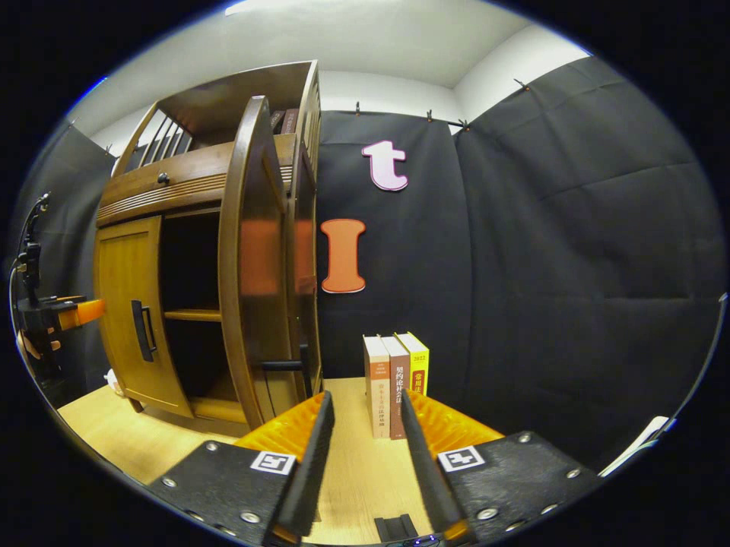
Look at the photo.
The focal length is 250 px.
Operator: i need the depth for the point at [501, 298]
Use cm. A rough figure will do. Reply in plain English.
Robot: In this image, the depth of the point at [501, 298] is roughly 90 cm.
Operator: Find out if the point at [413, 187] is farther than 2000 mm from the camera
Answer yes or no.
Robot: No
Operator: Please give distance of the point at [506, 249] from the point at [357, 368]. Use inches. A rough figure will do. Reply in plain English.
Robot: The distance separating the point at [506, 249] and the point at [357, 368] is roughly 34 in.
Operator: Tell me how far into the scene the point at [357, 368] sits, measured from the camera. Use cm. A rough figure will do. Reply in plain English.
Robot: From where the picture was taken, the point at [357, 368] is about 100 cm away.
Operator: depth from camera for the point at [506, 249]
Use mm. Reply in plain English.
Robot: The point at [506, 249] has a depth from the camera of 882 mm.
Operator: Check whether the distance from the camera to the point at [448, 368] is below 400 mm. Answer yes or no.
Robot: No
